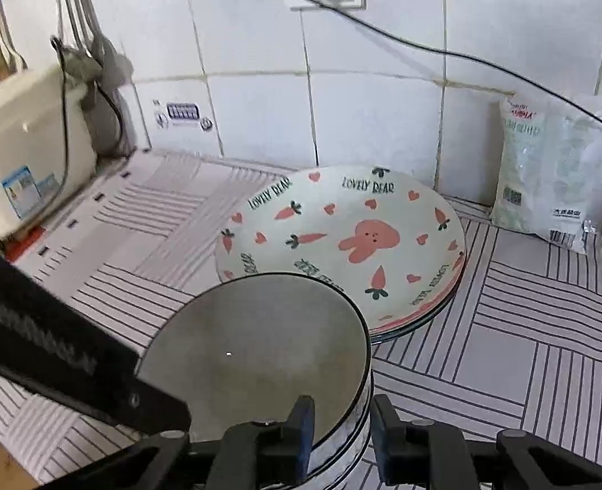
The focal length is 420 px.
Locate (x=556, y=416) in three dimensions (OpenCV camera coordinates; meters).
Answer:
(0.178, 0.114, 0.234)

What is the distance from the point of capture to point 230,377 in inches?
7.39

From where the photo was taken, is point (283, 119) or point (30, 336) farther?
point (283, 119)

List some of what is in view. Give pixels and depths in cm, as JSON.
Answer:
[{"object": "carrot plates", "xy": [346, 238], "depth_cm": 36.6}]

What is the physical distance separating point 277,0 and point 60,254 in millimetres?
395

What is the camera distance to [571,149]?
31.1 cm

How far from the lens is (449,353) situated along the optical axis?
29.1cm

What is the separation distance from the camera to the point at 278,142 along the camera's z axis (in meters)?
0.533

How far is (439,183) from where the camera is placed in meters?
0.455

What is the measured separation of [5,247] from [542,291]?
0.679 metres

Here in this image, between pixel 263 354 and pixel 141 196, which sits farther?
pixel 141 196

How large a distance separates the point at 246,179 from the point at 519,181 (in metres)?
0.319

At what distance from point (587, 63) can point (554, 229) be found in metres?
0.166

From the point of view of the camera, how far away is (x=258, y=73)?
1.576 feet

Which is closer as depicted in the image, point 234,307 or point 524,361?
point 234,307

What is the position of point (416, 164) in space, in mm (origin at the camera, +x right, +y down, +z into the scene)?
(128, -93, 457)

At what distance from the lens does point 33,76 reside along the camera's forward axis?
489 millimetres

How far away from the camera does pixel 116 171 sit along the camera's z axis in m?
0.607
